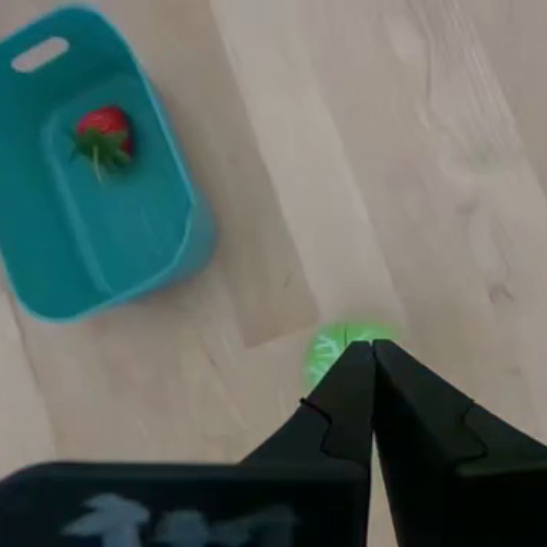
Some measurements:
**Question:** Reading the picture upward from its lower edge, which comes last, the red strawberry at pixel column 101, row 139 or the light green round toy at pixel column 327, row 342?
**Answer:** The red strawberry.

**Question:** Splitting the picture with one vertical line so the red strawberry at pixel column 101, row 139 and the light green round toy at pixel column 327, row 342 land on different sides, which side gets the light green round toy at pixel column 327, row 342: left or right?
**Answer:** Right.

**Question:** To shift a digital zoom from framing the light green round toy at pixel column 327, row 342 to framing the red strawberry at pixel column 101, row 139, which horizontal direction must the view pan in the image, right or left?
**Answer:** Left.

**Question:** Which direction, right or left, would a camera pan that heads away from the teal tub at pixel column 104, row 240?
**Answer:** Right.

